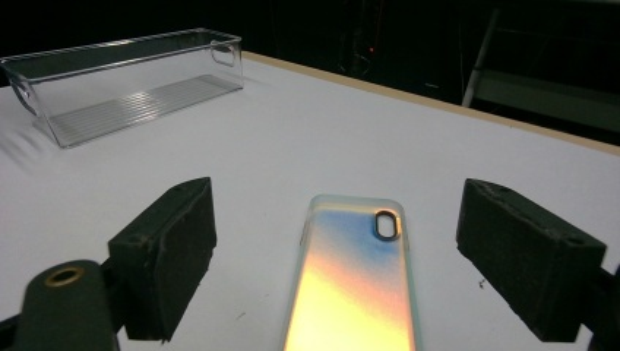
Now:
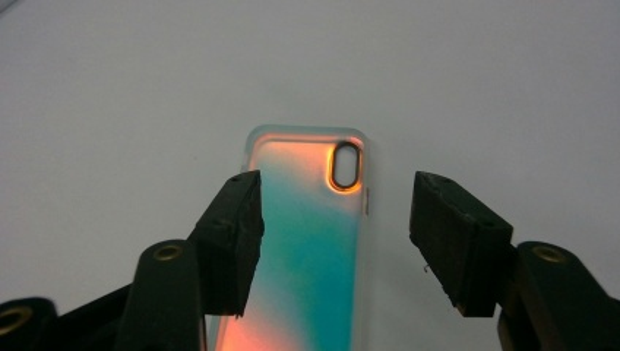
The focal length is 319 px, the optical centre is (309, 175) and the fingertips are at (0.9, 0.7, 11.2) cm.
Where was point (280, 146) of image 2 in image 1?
[332, 210]
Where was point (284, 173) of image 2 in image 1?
[336, 227]
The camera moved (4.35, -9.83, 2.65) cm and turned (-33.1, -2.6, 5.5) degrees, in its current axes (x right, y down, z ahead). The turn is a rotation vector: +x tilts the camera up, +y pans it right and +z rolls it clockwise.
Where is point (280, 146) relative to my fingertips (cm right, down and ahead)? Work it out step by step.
Same point in image 1: (332, 210)
Lens distortion: small
With the camera's turn undone = (332, 210) rotated by (33.1, 2.6, -5.5) degrees = (344, 10)
Shift in y = 10 - 146 = -136 px
Pixels from centre = 10 - 175 = -165 px
Depth = (focal length × move down - pixels from centre × move ahead) / shift = (319 × (-9.83) - (-165) × 2.65) / (-136) = (-3135.77 - (-437.25)) / (-136) = -2698.52 / (-136) = 19.8 cm
Right of the camera = (x - centre x) × depth / focal length = (280 - 309) × 19.8 / 319 = -1.8 cm
Down from the camera = (y - centre y) × depth / focal length = (146 - 175) × 19.8 / 319 = -1.8 cm
Offset = (right, down, depth) - fingertips = (-1.8, -1.8, 19.8) - (0.9, 0.7, 11.2) = (-2.7, -2.5, 8.6) cm
Is that point where the fingertips would close? no
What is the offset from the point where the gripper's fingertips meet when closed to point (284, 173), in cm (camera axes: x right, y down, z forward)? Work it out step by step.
Same point in image 1: (336, 227)
Lens distortion: small
With the camera's turn undone = (336, 227) rotated by (33.1, 2.6, -5.5) degrees = (350, 30)
Shift in y = 30 - 173 = -143 px
Pixels from centre = 30 - 175 = -145 px
Depth = (focal length × move down - pixels from centre × move ahead) / shift = (319 × (-9.83) - (-145) × 2.65) / (-143) = (-3135.77 - (-384.25)) / (-143) = -2751.52 / (-143) = 19.2 cm
Right of the camera = (x - centre x) × depth / focal length = (284 - 309) × 19.2 / 319 = -1.5 cm
Down from the camera = (y - centre y) × depth / focal length = (173 - 175) × 19.2 / 319 = -0.1 cm
Offset = (right, down, depth) - fingertips = (-1.5, -0.1, 19.2) - (0.9, 0.7, 11.2) = (-2.4, -0.8, 8.0) cm
Is that point where the fingertips would close? no
